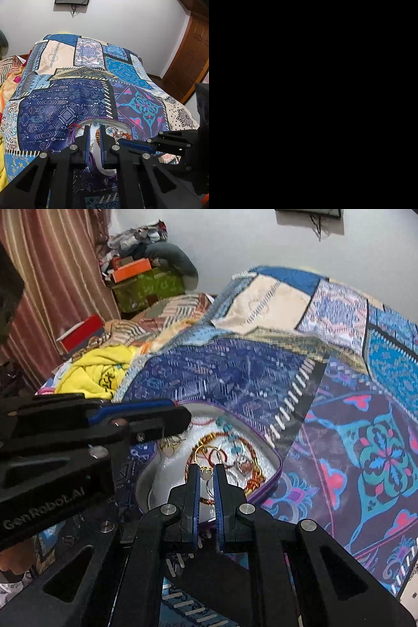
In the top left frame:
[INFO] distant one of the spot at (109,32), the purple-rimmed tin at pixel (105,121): the spot at (109,32)
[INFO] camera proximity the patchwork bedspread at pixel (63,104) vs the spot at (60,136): the spot at (60,136)
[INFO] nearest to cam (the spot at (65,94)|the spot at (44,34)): the spot at (65,94)
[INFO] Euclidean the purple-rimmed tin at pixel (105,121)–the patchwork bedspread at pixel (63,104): 8.6 cm
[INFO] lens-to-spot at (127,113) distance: 22.5 cm
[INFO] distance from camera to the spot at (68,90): 20.2 cm
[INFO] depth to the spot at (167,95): 41.1 cm
